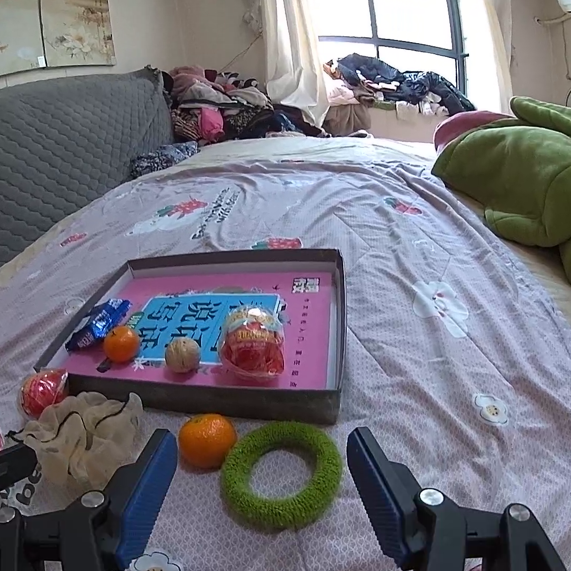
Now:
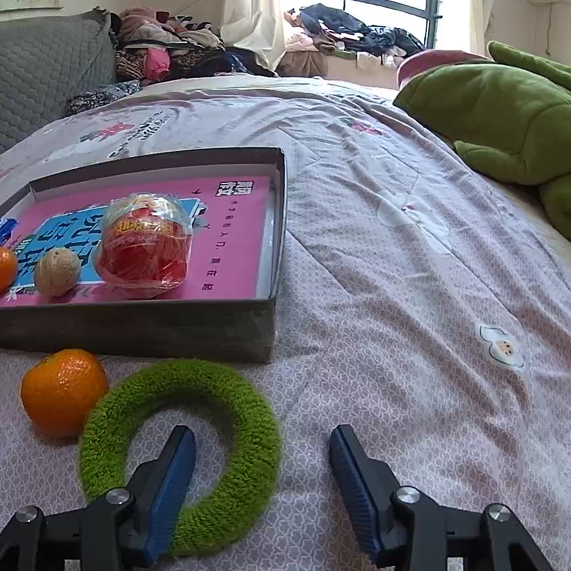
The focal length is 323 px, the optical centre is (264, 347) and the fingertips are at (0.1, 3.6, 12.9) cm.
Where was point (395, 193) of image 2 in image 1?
[428, 282]
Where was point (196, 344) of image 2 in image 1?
[290, 412]
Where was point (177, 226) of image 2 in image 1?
[276, 333]
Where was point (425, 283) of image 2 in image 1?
[441, 366]
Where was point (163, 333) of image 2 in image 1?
[270, 405]
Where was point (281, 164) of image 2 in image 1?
[340, 262]
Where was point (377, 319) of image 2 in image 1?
[404, 394]
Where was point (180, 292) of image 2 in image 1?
[280, 380]
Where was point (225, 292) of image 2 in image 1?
[308, 379]
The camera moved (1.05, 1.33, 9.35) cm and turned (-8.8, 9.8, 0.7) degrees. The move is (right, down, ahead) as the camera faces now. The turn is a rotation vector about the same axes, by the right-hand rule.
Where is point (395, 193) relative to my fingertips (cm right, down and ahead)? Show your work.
Same point in image 1: (428, 282)
Lens distortion: too large to triangulate
Estimated depth ≈ 26.5 cm
Right of the camera ≈ 12.5 cm
Down from the camera ≈ -14.7 cm
From the fingertips = (right, down, depth) - fingertips = (12.5, -14.7, 26.5) - (0.1, 3.6, 12.9) = (12.4, -18.3, 13.6) cm
Would closing now pinch that exact spot? no
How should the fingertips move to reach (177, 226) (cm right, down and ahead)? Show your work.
Same point in image 1: (276, 333)
Lens distortion: too large to triangulate
Estimated depth ≈ 15.2 cm
Right of the camera ≈ -4.5 cm
Down from the camera ≈ -6.2 cm
From the fingertips = (right, down, depth) - fingertips = (-4.5, -6.2, 15.2) - (0.1, 3.6, 12.9) = (-4.6, -9.8, 2.3) cm
Would closing now pinch that exact spot? no
